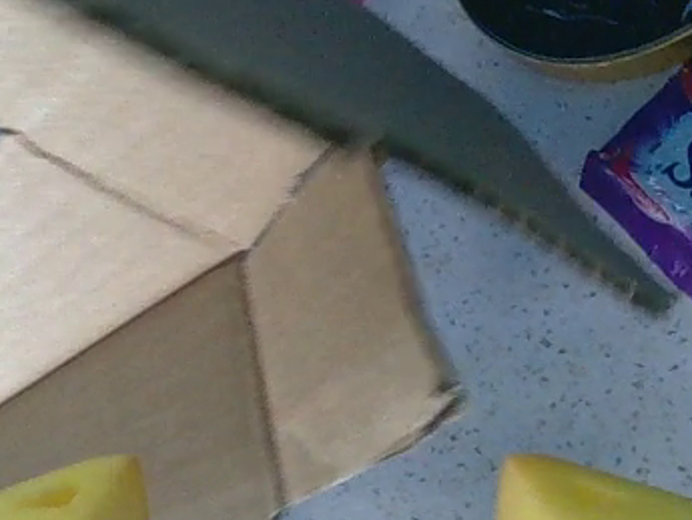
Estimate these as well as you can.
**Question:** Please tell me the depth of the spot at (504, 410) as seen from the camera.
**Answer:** 0.34 m

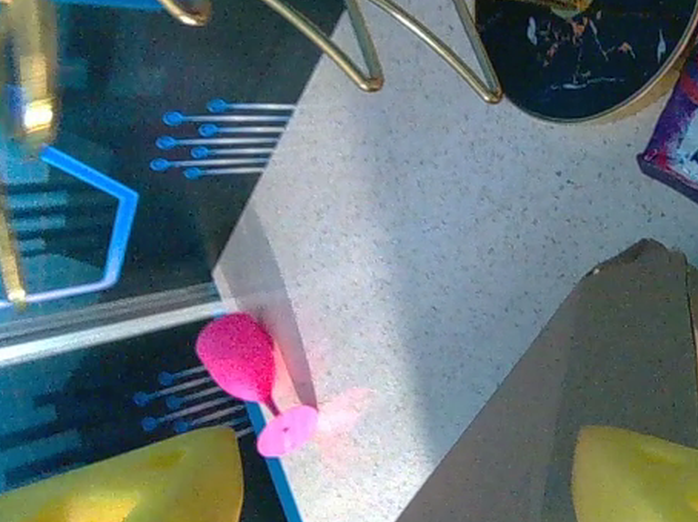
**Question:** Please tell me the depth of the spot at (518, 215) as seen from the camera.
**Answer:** 0.40 m

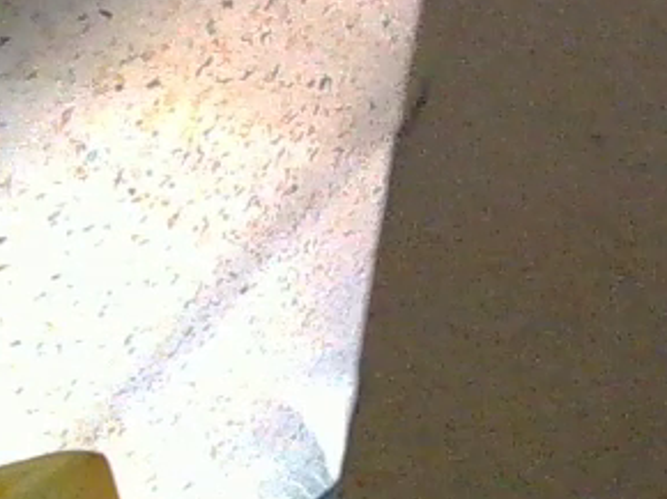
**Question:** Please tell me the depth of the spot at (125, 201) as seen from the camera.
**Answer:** 0.19 m

